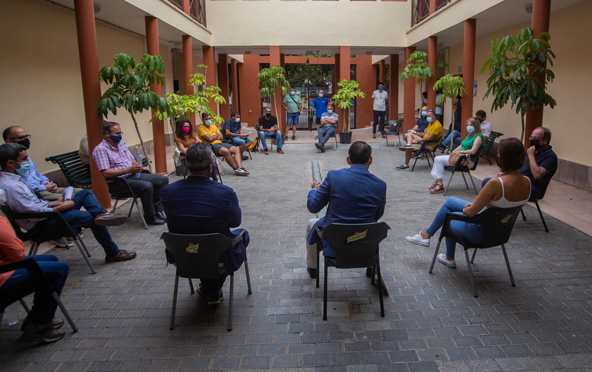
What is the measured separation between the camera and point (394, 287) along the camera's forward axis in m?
4.08

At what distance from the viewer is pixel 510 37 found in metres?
6.68

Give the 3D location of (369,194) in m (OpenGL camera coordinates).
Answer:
(0.59, -0.07, -3.56)

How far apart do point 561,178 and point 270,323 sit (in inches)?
302

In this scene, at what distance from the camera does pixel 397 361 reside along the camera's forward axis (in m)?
2.94

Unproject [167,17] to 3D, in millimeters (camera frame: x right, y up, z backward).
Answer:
(-2957, 3894, -10250)

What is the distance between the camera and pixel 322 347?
10.2 feet

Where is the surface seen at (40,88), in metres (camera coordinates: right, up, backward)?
(-4.54, 1.74, -7.89)

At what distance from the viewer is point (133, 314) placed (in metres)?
3.62

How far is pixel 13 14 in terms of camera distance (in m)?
7.11

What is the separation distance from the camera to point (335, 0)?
15.0 m

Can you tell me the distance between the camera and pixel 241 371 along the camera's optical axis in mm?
2857

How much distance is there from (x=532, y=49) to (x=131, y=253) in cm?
624

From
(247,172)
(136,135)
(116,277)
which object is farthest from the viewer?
(136,135)

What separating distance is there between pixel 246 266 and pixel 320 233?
0.81 m

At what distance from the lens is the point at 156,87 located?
31.2 ft

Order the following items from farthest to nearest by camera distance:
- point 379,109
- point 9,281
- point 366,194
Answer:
point 379,109 → point 366,194 → point 9,281

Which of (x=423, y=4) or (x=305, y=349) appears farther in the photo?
(x=423, y=4)

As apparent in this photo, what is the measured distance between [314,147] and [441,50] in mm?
6541

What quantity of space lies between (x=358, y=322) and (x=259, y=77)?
39.4ft

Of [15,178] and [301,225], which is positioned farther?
[301,225]

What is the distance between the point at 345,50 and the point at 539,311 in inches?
514

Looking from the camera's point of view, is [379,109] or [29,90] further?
[379,109]
